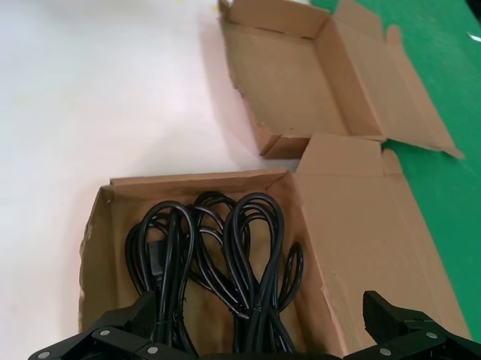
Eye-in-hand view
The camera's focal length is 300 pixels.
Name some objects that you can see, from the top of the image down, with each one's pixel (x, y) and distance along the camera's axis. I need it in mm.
1. open brown cardboard box: [299, 70], 477 mm
2. open brown cardboard box: [356, 219], 345 mm
3. coiled black cable: [255, 307], 247 mm

